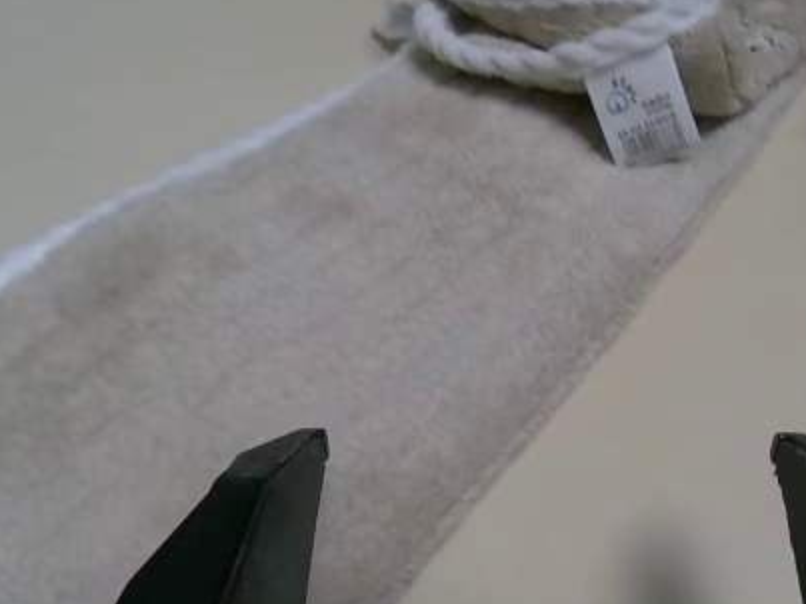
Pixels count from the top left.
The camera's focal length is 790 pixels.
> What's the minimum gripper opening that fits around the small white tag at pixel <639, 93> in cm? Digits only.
2.6
